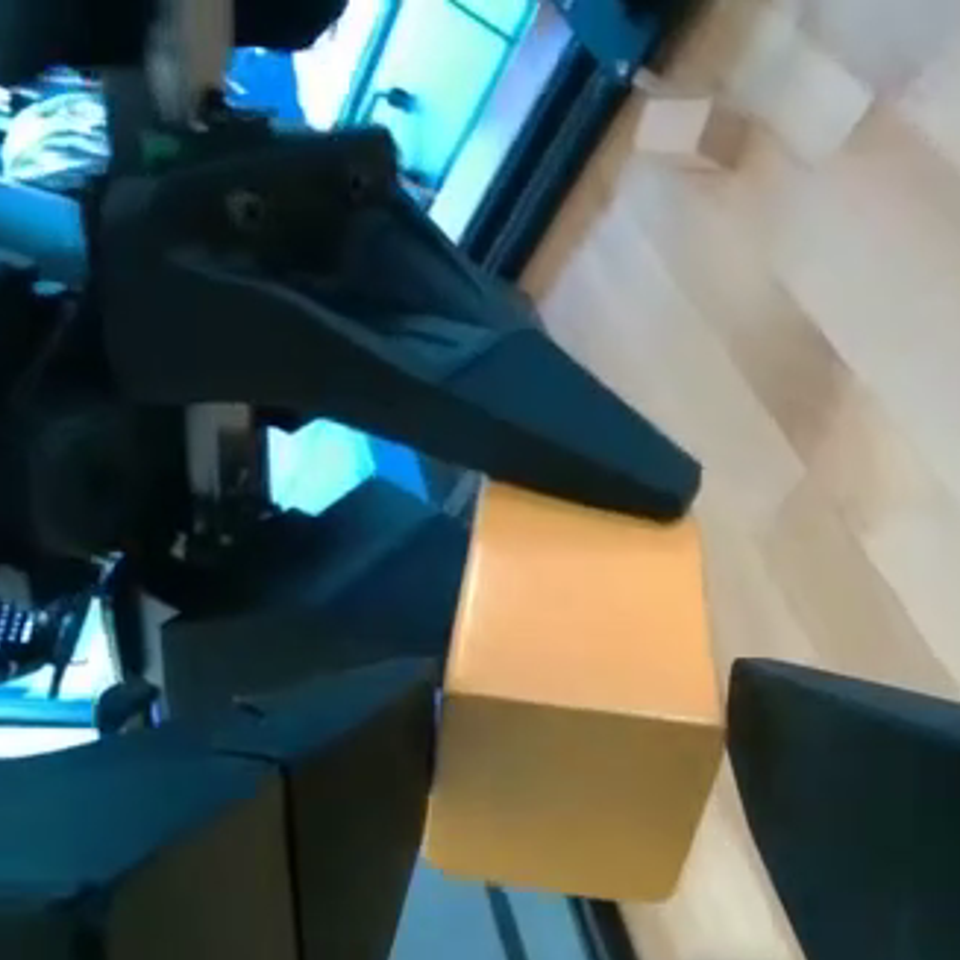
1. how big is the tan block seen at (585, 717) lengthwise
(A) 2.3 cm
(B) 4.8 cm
(B) 4.8 cm
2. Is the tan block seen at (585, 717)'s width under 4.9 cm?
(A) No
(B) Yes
(B) Yes
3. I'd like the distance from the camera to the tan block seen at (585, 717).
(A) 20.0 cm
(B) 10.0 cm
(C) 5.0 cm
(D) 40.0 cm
(B) 10.0 cm
